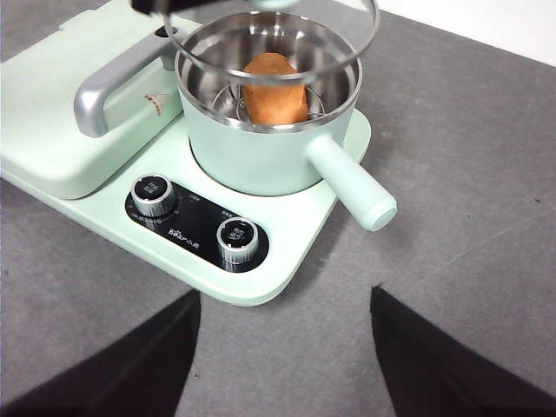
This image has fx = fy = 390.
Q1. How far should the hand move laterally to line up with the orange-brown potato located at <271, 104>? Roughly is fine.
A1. Left 1 cm

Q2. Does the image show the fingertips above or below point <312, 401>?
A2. Above

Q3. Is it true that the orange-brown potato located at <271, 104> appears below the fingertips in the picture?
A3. No

